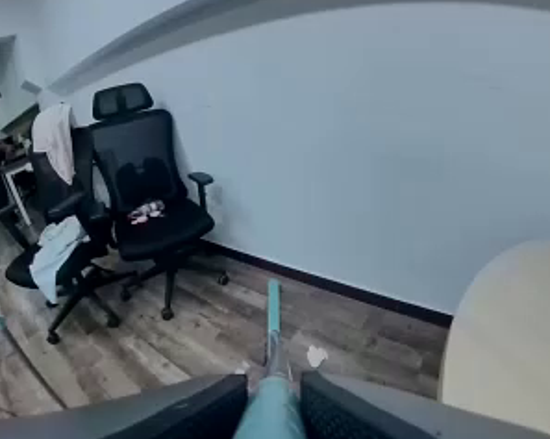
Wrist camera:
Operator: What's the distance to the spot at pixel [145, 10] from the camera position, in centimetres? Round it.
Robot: 119
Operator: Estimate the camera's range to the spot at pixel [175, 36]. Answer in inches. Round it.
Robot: 53
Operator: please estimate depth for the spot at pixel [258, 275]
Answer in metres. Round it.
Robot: 1.69
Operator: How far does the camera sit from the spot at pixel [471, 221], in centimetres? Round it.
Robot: 93
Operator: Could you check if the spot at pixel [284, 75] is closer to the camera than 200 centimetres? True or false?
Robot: true
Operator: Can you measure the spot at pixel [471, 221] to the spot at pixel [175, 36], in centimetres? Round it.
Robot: 168
